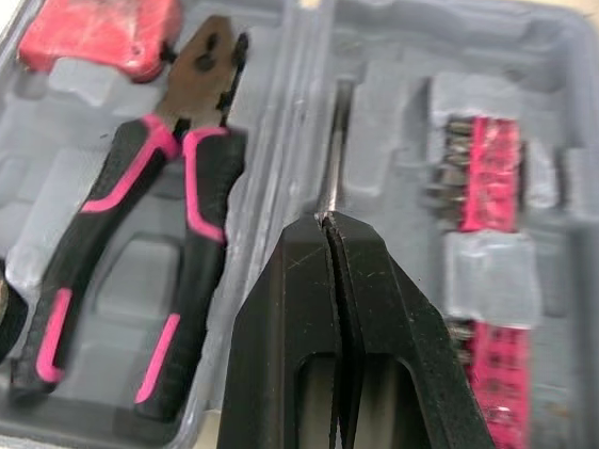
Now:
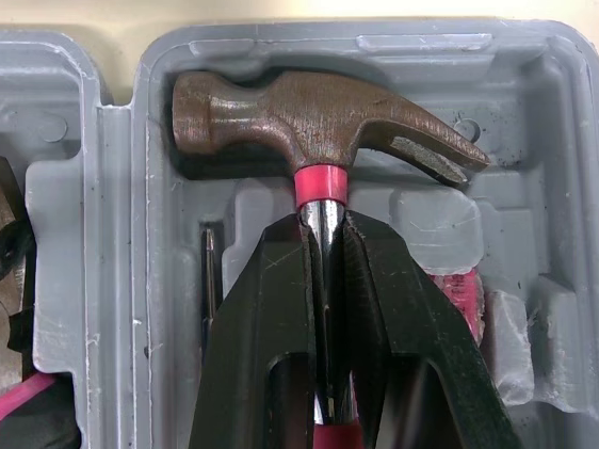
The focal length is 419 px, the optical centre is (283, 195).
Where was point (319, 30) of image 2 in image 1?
out of view
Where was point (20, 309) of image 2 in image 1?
[228, 90]
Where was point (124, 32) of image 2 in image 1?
out of view
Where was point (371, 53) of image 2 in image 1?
[455, 6]
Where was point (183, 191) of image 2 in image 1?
[334, 57]
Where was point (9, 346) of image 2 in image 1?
[216, 107]
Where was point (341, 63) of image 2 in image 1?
[436, 11]
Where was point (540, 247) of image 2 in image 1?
[562, 128]
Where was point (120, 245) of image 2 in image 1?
[295, 70]
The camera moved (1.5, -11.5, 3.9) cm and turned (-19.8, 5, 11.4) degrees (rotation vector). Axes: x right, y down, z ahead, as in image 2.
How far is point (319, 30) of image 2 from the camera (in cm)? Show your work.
In image 1: out of view, so can't triangulate
Depth: about 10.3 cm
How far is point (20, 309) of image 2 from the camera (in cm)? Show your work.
In image 1: (228, 90)
Lens distortion: small
Without the rotation = (228, 90) rotated by (19.8, -5, -11.4) degrees = (138, -69)
Shift in y = -69 - 309 = -378 px
Pixels from centre = -69 - 195 = -264 px
Depth = (focal length * move down - pixels from centre * move ahead) / shift = (419 * (-11.5) - (-264) * 3.9) / (-378) = (-4818.5 - (-1029.6)) / (-378) = -3788.9 / (-378) = 10.0 cm
